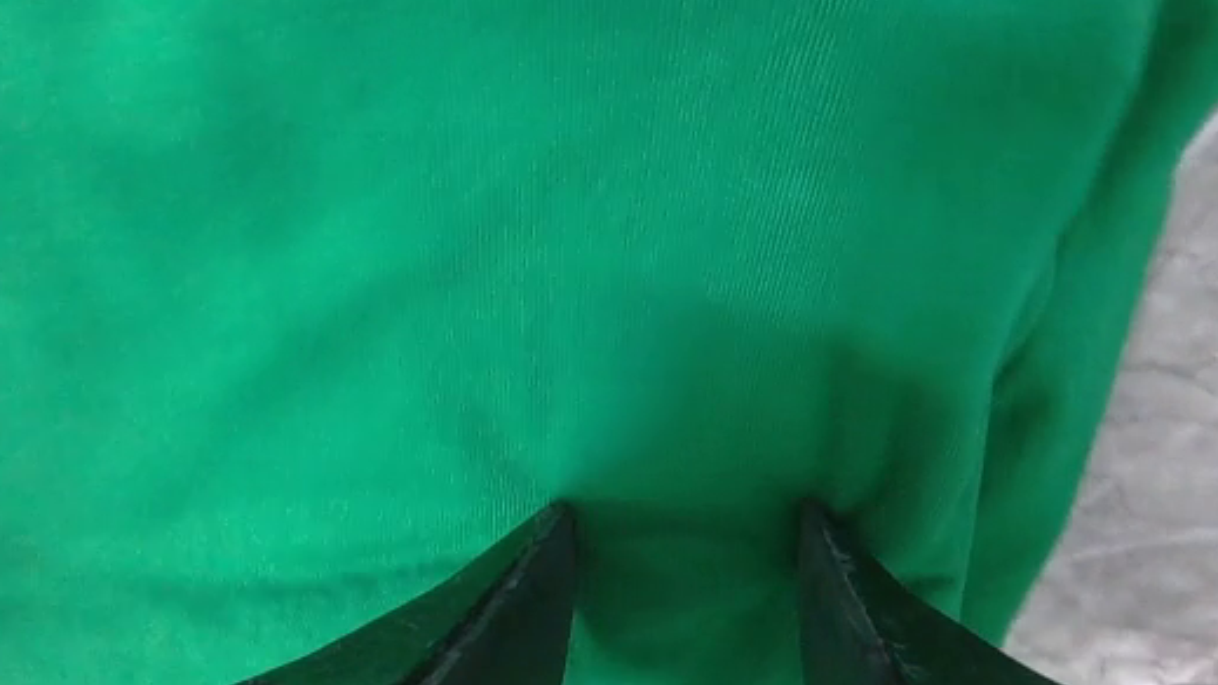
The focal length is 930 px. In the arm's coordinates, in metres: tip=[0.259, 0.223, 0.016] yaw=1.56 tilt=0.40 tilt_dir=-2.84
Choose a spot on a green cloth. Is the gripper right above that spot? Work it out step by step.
Green cloth: pixel (407, 200)
Spot straight below the gripper: (682, 531)
Gap right in the image: about -0.038 m
Gap up in the image: about 0.053 m
Image right, in the arm's axes = (cos(yaw), sin(yaw)) = (cos(1.56), sin(1.56)) = (0.011, 1.000)
Image up, in the arm's axes = (-sin(yaw), cos(yaw)) = (-1.000, 0.011)
Move = gap right * image right + gap up * image up = -0.038 * (0.011, 1.000) + 0.053 * (-1.000, 0.011) = (-0.053, -0.037) m
Target = tip + move = (0.259, 0.223) + (-0.053, -0.037) = (0.206, 0.186) m
Distance to move = sqrt((-0.053)^2 + (-0.037)^2) = 0.065 m
Lined up (within 0.02 m)? 0.065 >= 0.02, so no
